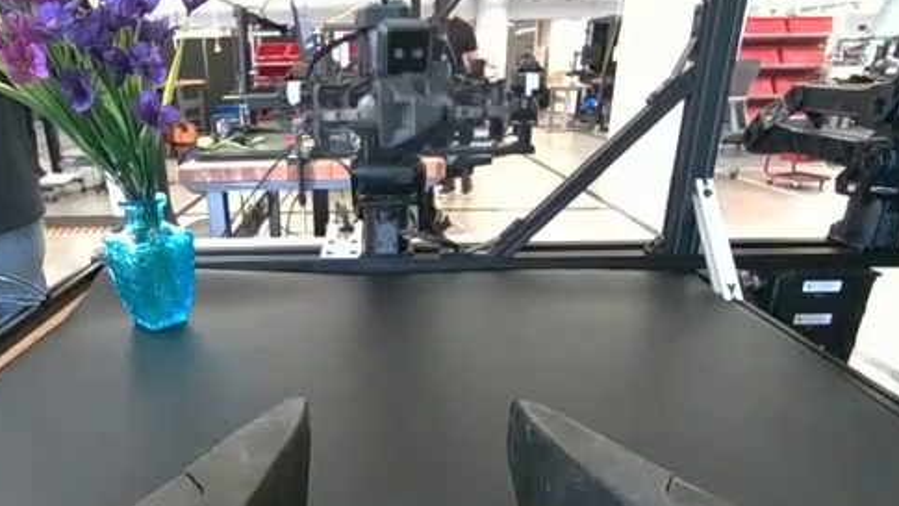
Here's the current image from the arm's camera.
Teleop here, how wide is the blue vase so I can set the jaws?
a) 8.2 cm
b) 4.6 cm
a
Find the depth of the blue vase.
a) 57.9 cm
b) 27.4 cm
a
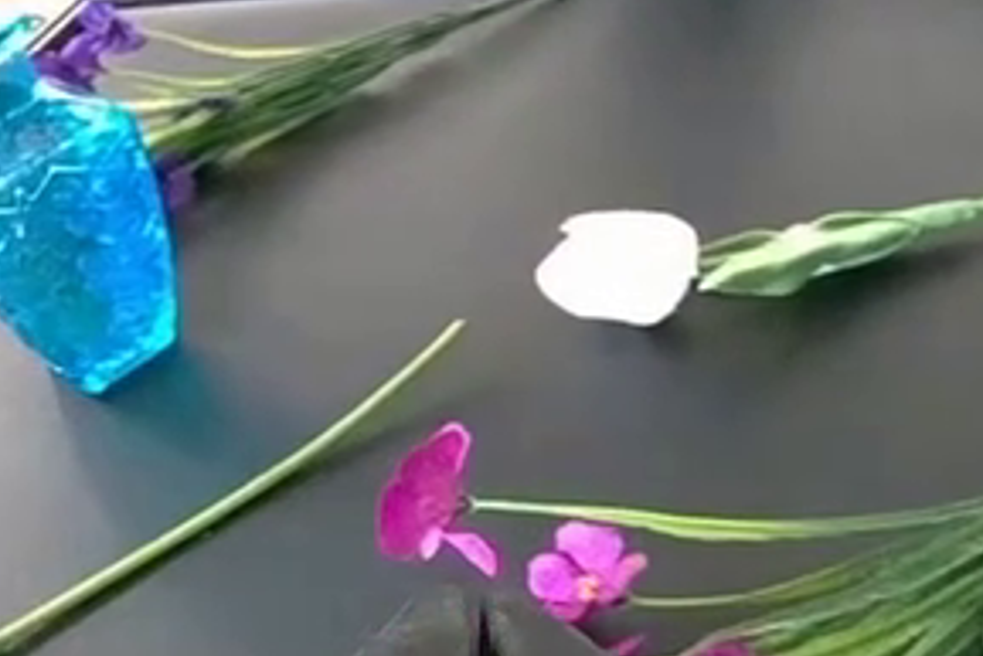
Teleop here, how wide is the white tulip at pixel (620, 270) so I can set the jaws?
a) 3.6 cm
b) 7.3 cm
a
Find the depth of the white tulip at pixel (620, 270).
a) 35.8 cm
b) 54.5 cm
a
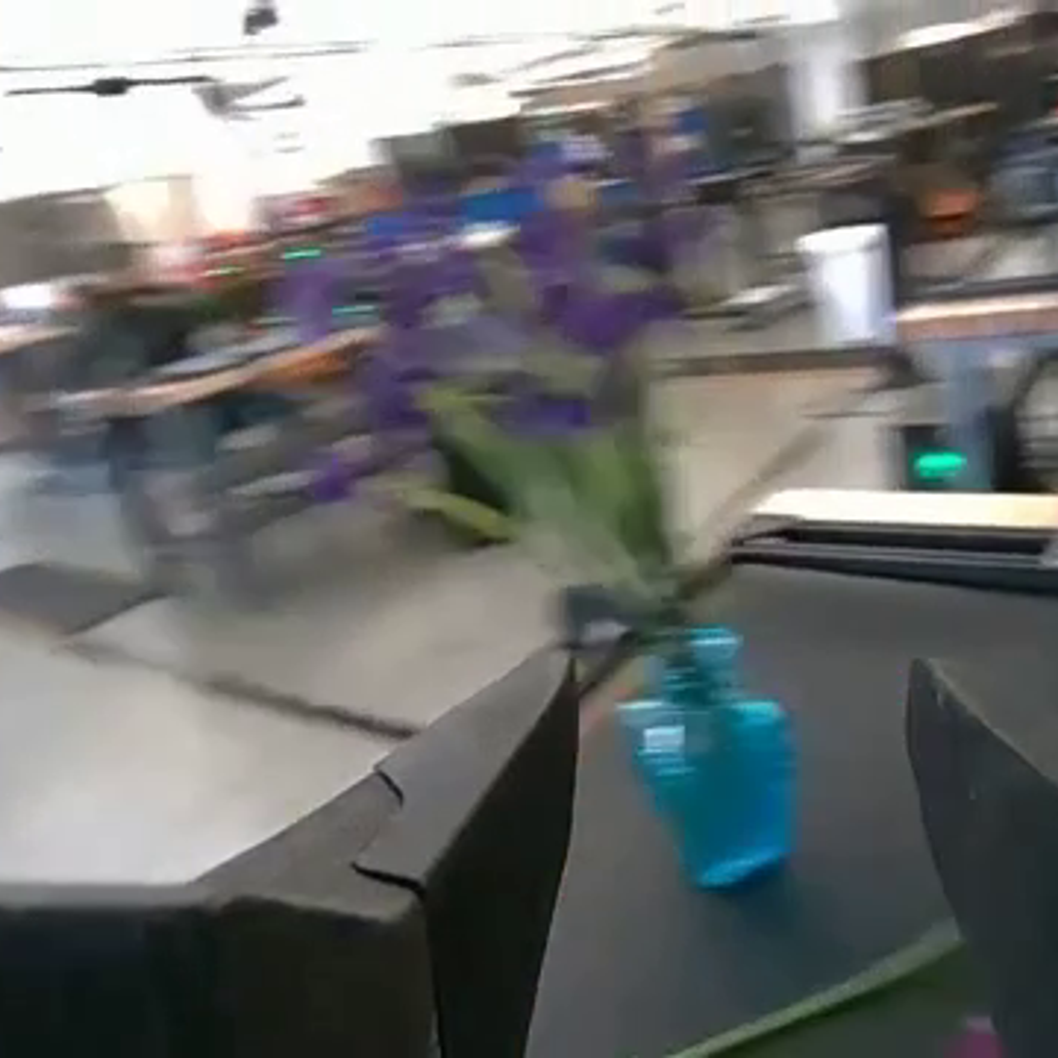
Find the depth of the blue vase.
a) 165.5 cm
b) 72.8 cm
c) 109.7 cm
d) 48.2 cm
d
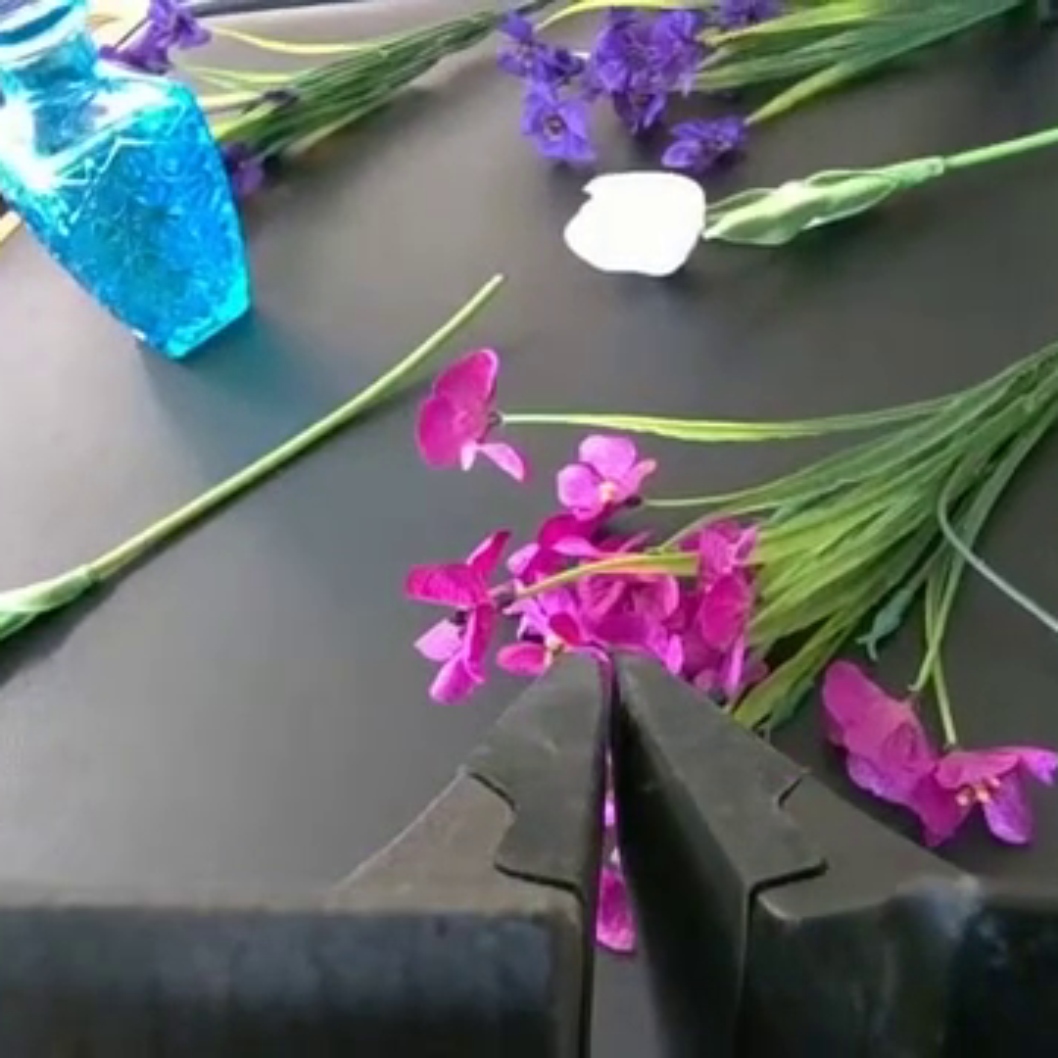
Find the depth of the white tulip at pixel (633, 230).
a) 16.2 cm
b) 7.6 cm
c) 3.6 cm
d) 34.3 cm
d
